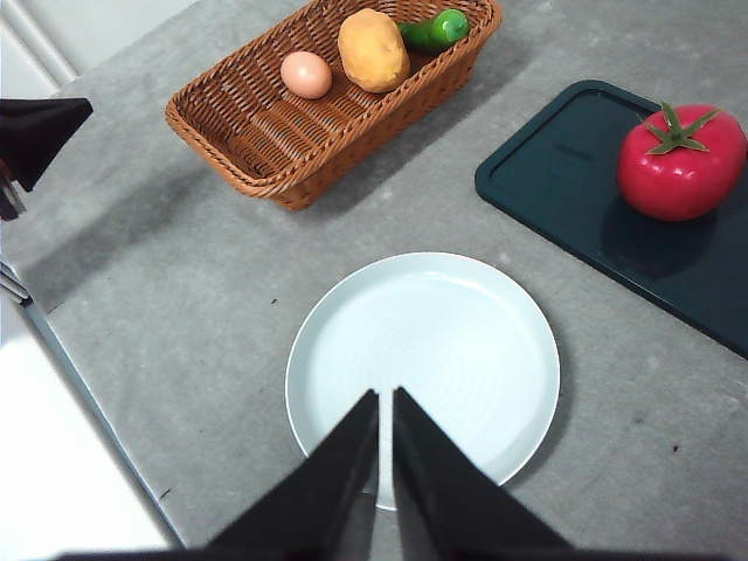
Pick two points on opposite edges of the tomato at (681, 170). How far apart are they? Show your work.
True size ≈ 7.9 cm
Opposite edges: (680, 220), (684, 106)
Apparent size = sqrt((684 - 680)^2 + (220 - 106)^2) = 114 px
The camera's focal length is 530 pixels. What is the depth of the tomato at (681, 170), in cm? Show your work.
Distance = focal length * true size / apparent size = 530 * 7.9 / 114 = 36.7 cm
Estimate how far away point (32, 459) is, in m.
0.407
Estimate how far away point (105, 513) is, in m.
0.371
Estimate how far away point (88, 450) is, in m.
0.401
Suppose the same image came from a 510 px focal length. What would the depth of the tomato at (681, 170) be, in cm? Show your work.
Distance = focal length * true size / apparent size = 510 * 7.9 / 114 = 35.3 cm
